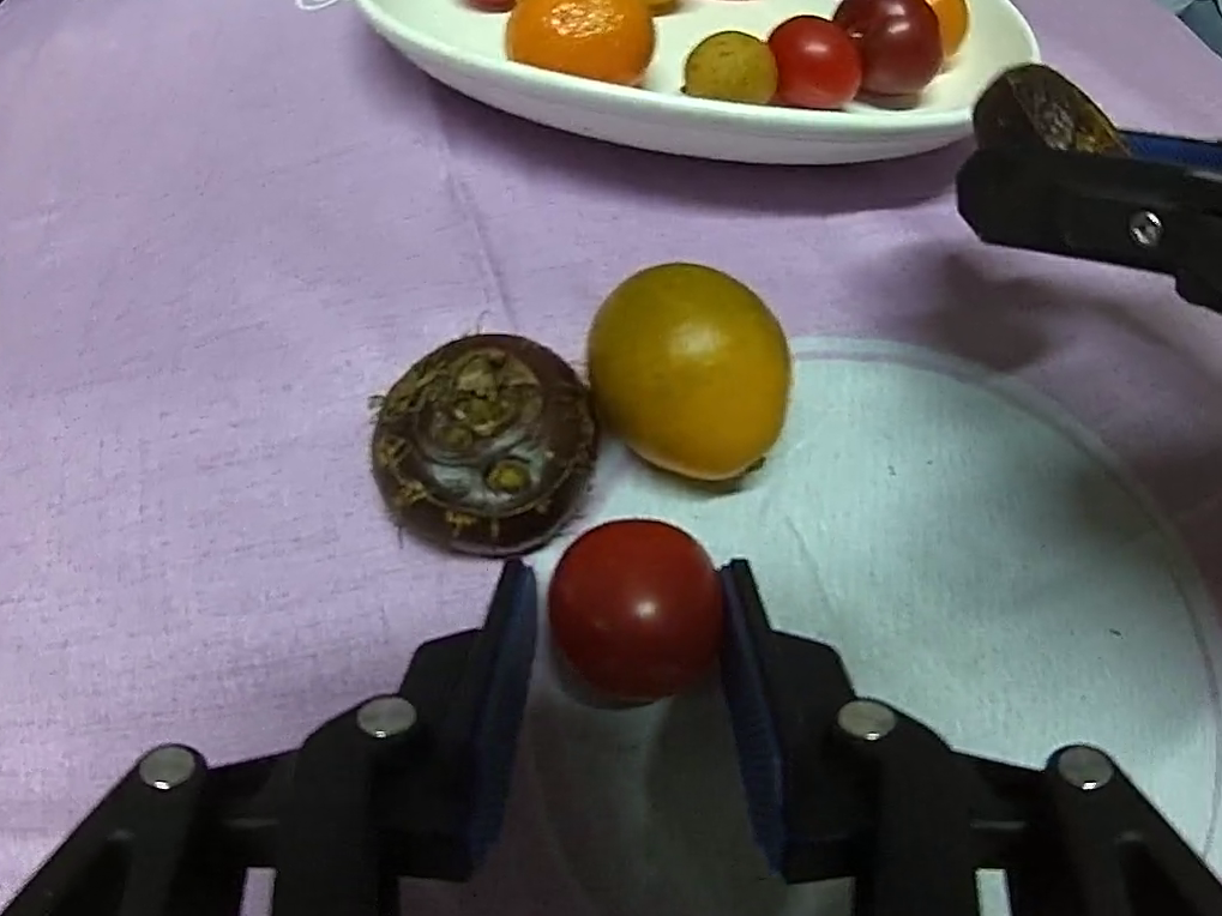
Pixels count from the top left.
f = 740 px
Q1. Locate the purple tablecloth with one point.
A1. column 140, row 254

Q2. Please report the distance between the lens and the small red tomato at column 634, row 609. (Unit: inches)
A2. Roughly 4.0 inches.

